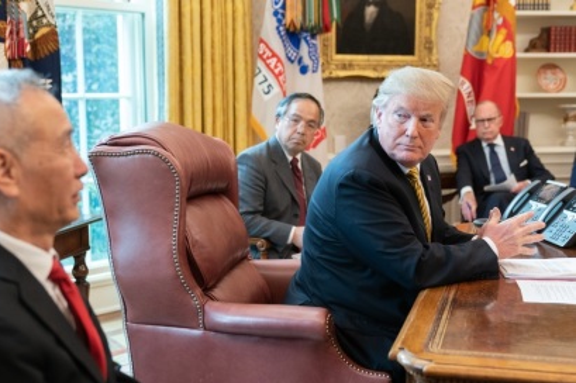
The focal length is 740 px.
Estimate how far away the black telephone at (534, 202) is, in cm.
294.3
